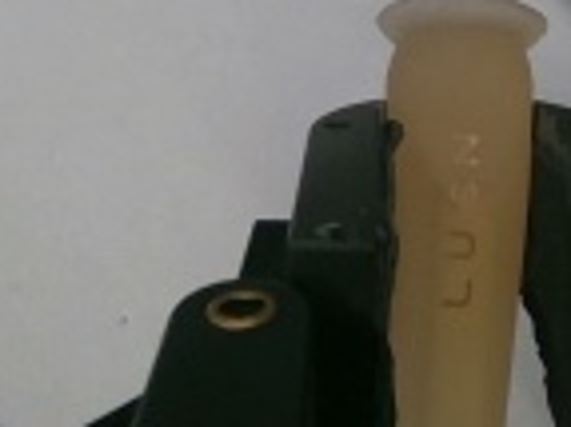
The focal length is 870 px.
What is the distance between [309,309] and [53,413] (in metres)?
0.103

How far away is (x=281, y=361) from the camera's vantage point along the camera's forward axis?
6.4 centimetres

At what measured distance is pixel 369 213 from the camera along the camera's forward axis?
0.076m

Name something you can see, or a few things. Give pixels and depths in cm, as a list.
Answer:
- pale wooden handle (453, 209): 8.7 cm

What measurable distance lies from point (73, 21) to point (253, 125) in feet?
0.158

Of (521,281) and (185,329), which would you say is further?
(521,281)

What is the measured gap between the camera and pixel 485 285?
88 mm

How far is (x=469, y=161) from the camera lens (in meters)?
0.087

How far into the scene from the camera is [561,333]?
81mm

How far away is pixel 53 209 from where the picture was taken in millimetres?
173

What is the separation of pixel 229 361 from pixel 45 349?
0.108 metres

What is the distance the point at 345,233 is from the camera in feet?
0.242

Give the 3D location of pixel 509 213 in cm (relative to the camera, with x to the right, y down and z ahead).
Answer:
(2.3, 0.0, 8.8)

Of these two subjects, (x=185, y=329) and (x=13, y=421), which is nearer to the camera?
(x=185, y=329)

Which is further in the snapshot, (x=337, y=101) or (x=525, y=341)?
(x=337, y=101)

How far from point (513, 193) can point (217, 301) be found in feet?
0.111

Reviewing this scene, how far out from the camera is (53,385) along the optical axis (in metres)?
0.162

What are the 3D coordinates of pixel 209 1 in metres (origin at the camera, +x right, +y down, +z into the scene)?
(-0.016, -0.045, 0.182)
